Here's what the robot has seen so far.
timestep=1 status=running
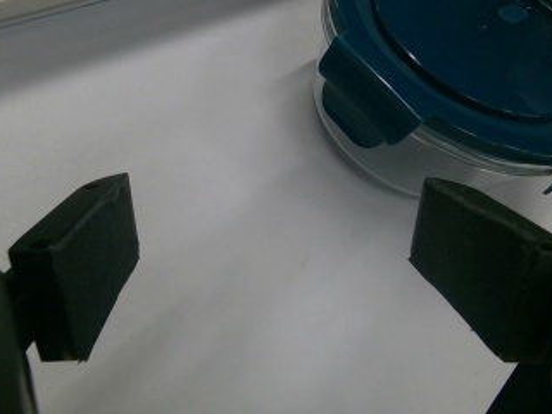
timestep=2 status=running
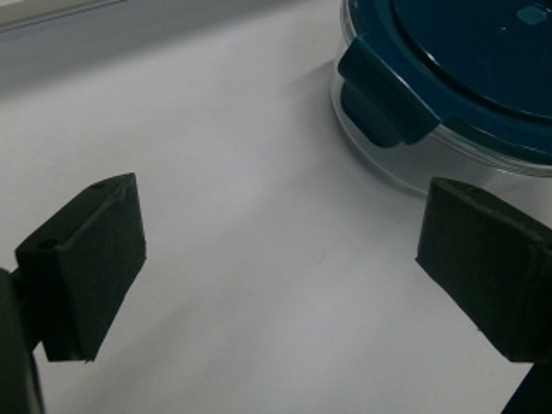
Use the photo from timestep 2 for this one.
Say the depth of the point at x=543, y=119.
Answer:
Looks like 15.8 cm.
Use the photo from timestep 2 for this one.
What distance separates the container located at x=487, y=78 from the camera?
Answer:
Its depth is about 15.8 cm.
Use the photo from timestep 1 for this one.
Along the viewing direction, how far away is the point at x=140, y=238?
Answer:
Roughly 15.7 cm.
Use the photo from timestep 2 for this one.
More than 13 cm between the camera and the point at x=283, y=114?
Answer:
yes
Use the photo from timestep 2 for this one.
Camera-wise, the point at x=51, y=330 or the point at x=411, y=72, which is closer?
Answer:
The point at x=51, y=330 sits closer.
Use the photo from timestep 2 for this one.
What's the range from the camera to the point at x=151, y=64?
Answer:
20.7 cm from the camera.
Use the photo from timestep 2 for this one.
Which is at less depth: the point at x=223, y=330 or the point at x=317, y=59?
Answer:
The point at x=223, y=330 is closer.
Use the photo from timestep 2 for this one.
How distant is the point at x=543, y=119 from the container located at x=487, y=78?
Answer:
Somewhere around 2.8 cm.
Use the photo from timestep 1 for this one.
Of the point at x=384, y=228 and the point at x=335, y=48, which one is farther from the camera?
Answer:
Probably the point at x=384, y=228.
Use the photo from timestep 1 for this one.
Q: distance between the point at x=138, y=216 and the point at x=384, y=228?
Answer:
Just about 12.2 cm.
